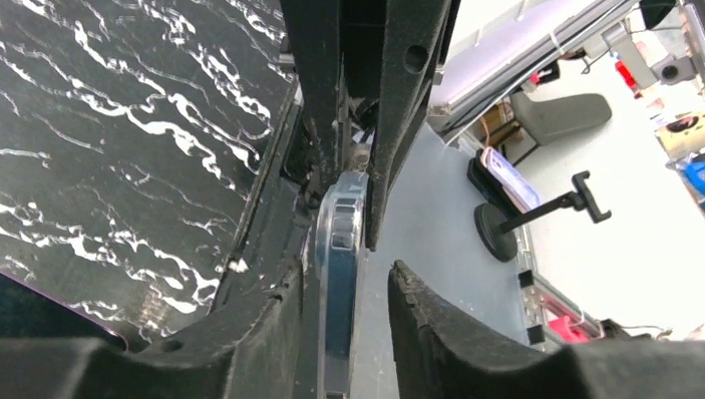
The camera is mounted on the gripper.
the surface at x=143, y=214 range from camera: 35.1 centimetres
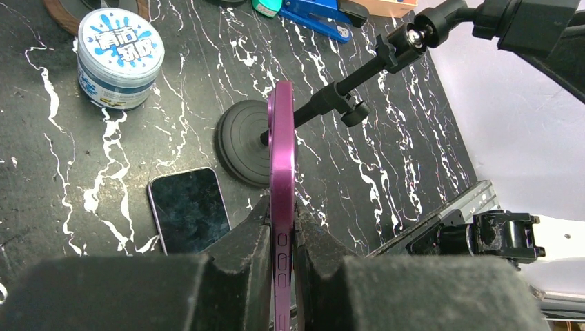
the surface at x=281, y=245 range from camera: 10.7 centimetres
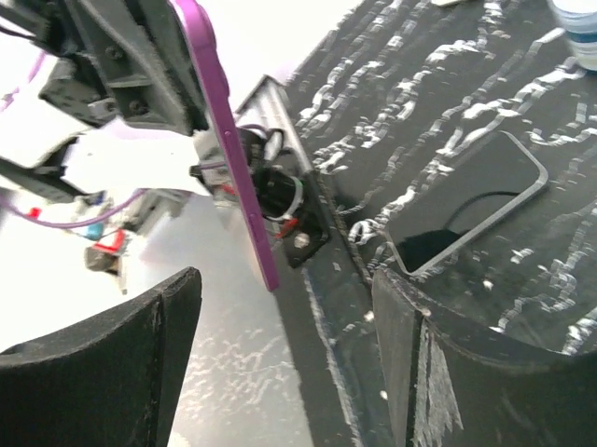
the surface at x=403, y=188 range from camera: 43.1 centimetres
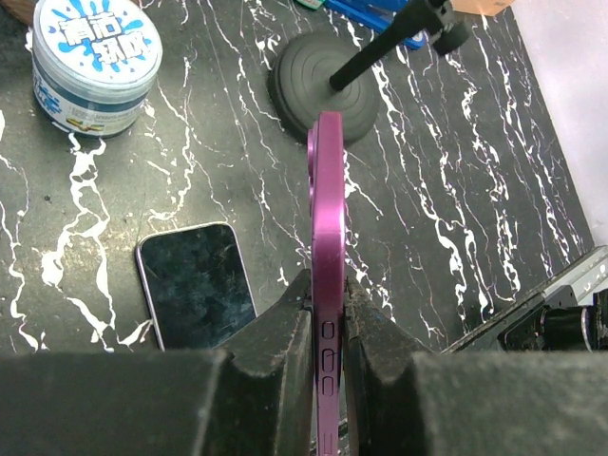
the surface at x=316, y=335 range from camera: 10.7 centimetres
